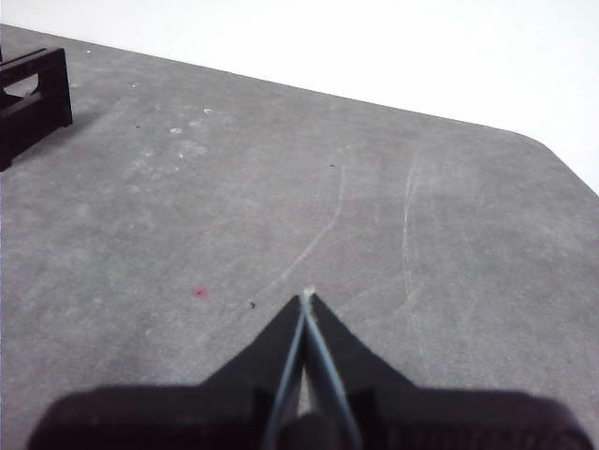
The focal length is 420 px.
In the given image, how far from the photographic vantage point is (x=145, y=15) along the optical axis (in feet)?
2.235

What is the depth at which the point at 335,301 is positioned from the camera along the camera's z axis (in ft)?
1.004

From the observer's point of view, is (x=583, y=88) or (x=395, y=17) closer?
(x=395, y=17)

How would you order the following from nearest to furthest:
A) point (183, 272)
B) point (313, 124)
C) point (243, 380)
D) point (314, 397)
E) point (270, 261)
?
point (243, 380) < point (314, 397) < point (183, 272) < point (270, 261) < point (313, 124)

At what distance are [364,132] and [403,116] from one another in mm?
137

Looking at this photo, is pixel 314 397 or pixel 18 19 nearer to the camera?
pixel 314 397

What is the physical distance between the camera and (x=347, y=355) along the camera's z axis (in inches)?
3.55

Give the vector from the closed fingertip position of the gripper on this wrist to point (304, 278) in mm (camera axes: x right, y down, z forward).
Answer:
(-2, 16, 186)

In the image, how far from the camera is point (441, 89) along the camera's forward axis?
727 mm

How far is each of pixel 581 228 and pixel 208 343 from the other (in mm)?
445

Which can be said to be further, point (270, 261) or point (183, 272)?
point (270, 261)

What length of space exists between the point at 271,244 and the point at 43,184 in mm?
197

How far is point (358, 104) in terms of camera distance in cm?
72.3

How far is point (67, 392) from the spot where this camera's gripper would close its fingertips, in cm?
15.6

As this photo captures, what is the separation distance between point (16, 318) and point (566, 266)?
44.8 cm

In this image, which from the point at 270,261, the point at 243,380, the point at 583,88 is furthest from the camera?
the point at 583,88

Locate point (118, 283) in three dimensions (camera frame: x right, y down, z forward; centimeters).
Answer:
(-12.4, 3.9, 28.0)

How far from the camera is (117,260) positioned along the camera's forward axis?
0.297 m

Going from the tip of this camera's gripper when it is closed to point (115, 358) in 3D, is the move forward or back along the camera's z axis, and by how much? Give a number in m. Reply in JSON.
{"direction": "forward", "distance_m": 0.101}

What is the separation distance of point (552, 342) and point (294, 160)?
1.004 ft

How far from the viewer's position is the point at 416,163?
552mm

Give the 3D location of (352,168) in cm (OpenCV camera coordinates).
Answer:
(5.4, -6.6, 49.9)

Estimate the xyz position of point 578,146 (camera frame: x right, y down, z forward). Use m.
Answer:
(0.493, -0.140, 0.769)

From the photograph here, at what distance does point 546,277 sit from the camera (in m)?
0.384

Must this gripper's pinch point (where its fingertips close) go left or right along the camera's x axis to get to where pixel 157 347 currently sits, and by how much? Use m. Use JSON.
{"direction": "left", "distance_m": 0.086}

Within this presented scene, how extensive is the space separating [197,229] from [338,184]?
17.6 cm

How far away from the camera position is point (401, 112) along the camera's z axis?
2.406 feet
